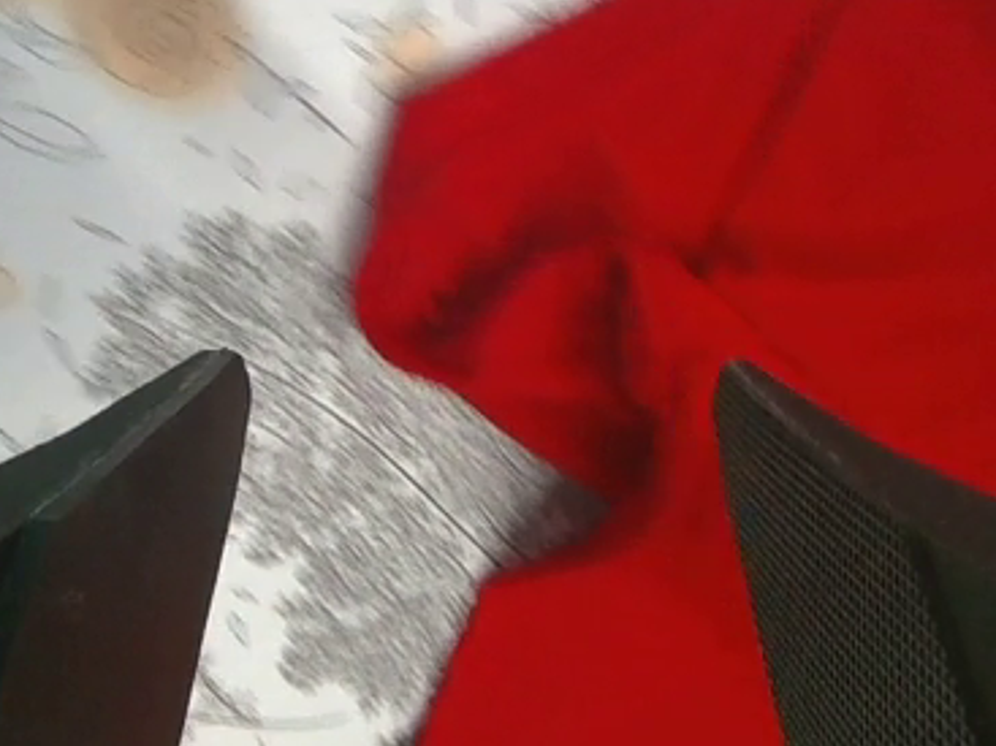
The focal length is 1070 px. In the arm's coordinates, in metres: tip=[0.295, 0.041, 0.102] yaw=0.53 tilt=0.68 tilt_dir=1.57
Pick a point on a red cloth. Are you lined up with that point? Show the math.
Red cloth: at (937, 215)
Where the gripper would land, going straight down: (320, 218)
Error right in the picture ~ 0.161 m
Error up in the picture ~ -0.012 m
Picture right, in the arm's axes = (cos(yaw), sin(yaw)) = (cos(0.53), sin(0.53)) = (0.863, 0.506)
Picture up, in the arm's axes = (-sin(yaw), cos(yaw)) = (-0.506, 0.863)
Move = error right * picture right + error up * picture up = 0.161 * (0.863, 0.506) + (-0.012) * (-0.506, 0.863) = (0.145, 0.071) m
New position = tip + move = (0.295, 0.041) + (0.145, 0.071) = (0.440, 0.112) m
Distance to move = sqrt(0.145**2 + 0.071**2) = 0.161 m
Lined up (within 0.02 m)? 0.161 >= 0.02, so no
